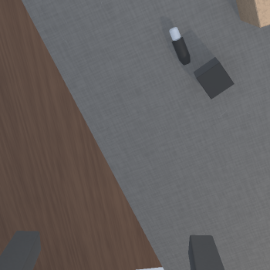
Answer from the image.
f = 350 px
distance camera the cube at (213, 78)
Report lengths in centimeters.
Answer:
37.8 cm
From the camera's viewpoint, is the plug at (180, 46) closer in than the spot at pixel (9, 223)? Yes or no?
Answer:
yes
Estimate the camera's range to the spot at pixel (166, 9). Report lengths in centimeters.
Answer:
38.1 cm
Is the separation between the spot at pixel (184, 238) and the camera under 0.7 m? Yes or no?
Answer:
yes
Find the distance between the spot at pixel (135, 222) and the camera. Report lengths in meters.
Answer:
0.498 m
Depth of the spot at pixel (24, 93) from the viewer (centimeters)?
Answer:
43.0 cm
